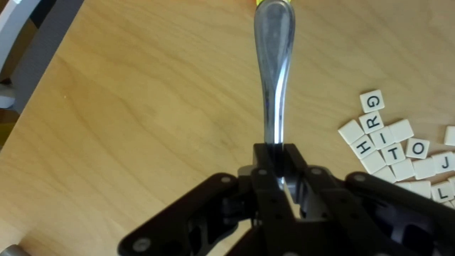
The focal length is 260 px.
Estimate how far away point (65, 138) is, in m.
0.283
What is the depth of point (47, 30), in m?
0.541
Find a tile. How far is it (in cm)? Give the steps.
Pixel: (392, 155)
Opposite edges: (383, 158), (403, 150)
Size in pixels = √((403 - 383)² + (158 - 150)²) = 22 px
Physical size ≈ 2.0 cm
Depth = focal length × physical size / size in pixels = 260 × 2.0 / 22 = 23.6 cm
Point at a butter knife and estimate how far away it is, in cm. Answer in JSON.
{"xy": [274, 65], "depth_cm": 15.7}
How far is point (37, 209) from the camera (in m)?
0.294
